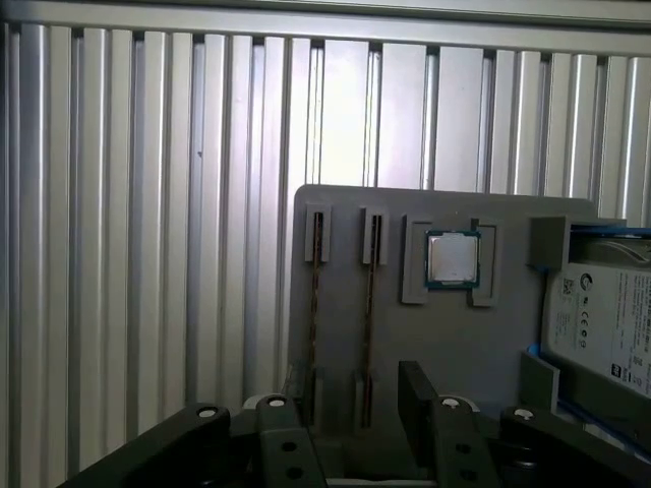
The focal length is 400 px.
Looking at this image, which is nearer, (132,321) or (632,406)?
(632,406)

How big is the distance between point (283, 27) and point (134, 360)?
25.1cm

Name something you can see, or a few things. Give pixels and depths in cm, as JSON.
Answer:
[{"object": "square silver processor chip", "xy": [453, 259], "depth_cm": 26.1}, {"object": "silver hard drive", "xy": [600, 325], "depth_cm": 21.8}, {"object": "grey holder", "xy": [458, 356], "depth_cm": 27.5}]

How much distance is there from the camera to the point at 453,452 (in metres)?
0.085

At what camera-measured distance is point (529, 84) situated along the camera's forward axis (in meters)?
0.275

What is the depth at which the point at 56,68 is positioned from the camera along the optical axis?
27.0 cm

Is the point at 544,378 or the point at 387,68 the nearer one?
the point at 544,378

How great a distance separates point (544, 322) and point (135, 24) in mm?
341

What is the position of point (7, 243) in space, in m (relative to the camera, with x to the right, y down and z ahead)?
(-0.218, -0.003, 0.273)

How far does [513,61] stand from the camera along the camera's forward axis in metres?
0.275

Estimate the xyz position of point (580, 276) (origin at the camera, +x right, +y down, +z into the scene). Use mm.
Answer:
(150, 16, 235)

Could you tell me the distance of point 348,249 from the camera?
270mm

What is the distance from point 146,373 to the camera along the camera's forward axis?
0.279 m

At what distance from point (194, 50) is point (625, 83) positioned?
0.984 feet

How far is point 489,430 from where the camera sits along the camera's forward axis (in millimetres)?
109

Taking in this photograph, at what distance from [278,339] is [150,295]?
0.093m

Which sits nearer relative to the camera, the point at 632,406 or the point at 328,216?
the point at 632,406

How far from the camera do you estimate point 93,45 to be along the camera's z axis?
10.61 inches
